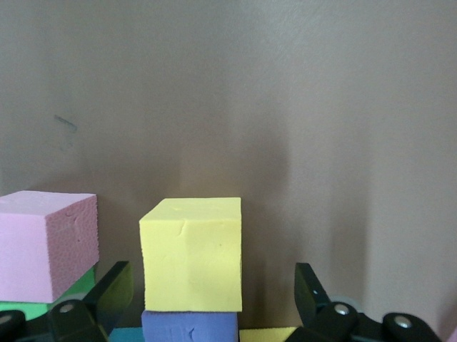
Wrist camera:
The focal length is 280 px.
Prompt: gap between jaw tips and the yellow block at pixel [191, 235]? Answer in centimetres.
Response: about 2.9cm

Prompt: Does pointing the jaws straight at the pink block at pixel [48, 228] require an upward or a downward shift in the gripper camera image?
Response: up

Prompt: Estimate how much forward motion is left before the fingertips draw even with the pink block at pixel [48, 228]. Answer in centimetres.
Response: about 1.0cm

Prompt: lateral delta fingertips to the pink block at pixel [48, 228]
Answer in centimetres.
Response: 10.4cm left

Prompt: Sideways distance, fingertips to the purple block at pixel [162, 327]? Answer in centimetres.
Response: 3.2cm left

